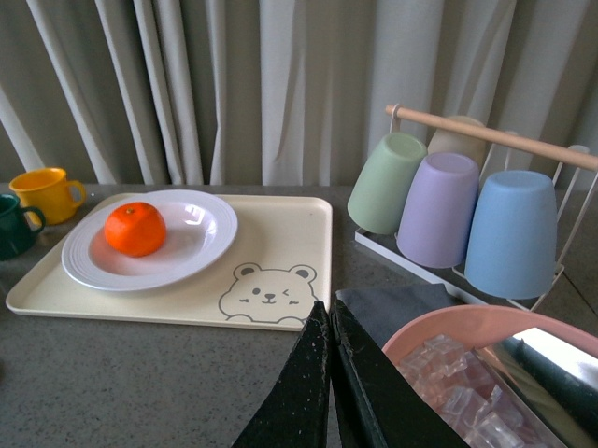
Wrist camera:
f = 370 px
In terms of distance to the camera, which is greater: the point at (135, 213) or the point at (397, 187)? The more distant is the point at (135, 213).
Not the pixel distance, the real one: how far is the point at (258, 92) from the point at (64, 335)? [cm] ~43.1 cm
Is the point at (64, 335) set back farther from the camera than the point at (593, 170)? Return a boolean. True
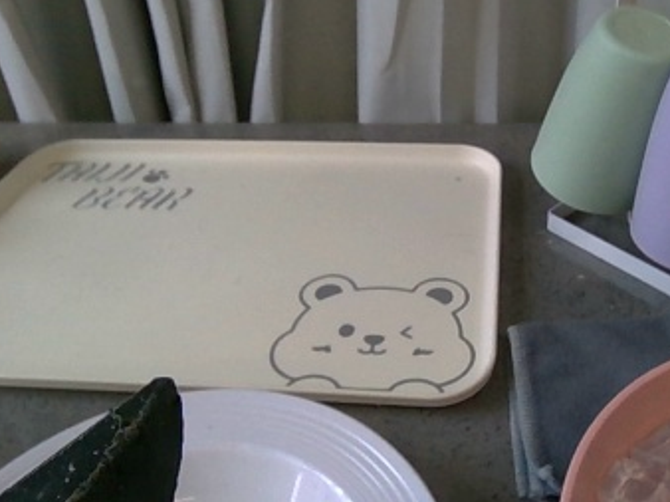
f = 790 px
In terms of distance to the camera, which is greater: the point at (24, 52) or the point at (137, 362)? The more distant is the point at (24, 52).
Not the pixel distance, the real one: how far is the point at (24, 52) from the point at (179, 383)? [cm] ~39.6 cm
Is the point at (179, 383) set back farther from the camera than the point at (90, 215)? Return a boolean. False
